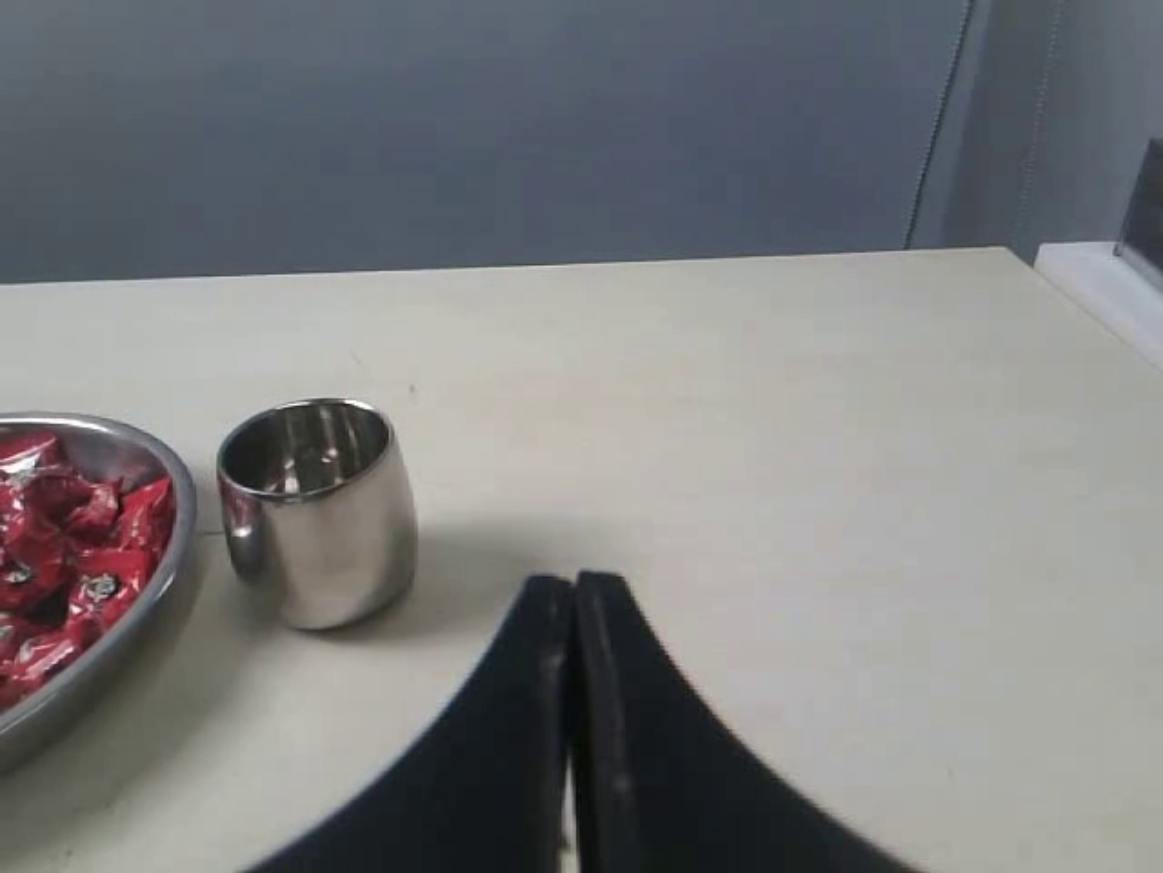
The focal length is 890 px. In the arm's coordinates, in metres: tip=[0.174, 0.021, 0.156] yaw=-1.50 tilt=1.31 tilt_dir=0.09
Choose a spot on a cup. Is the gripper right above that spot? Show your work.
Cup: pixel (318, 513)
Going straight down, the gripper lands: below the image
Error right in the image ≈ -0.099 m
Error up in the image ≈ 0.163 m
Image right, in the arm's axes = (cos(yaw), sin(yaw)) = (cos(-1.50), sin(-1.50)) = (0.071, -0.997)
Image up, in the arm's axes = (-sin(yaw), cos(yaw)) = (0.997, 0.071)
Move = error right * image right + error up * image up = -0.099 * (0.071, -0.997) + 0.163 * (0.997, 0.071) = (0.155, 0.110) m
Target = tip + move = (0.174, 0.021) + (0.155, 0.110) = (0.329, 0.131) m
Length of the move = sqrt(0.155^2 + 0.110^2) = 0.190 m
Lined up (within 0.02 m)? 0.190 >= 0.02, so no
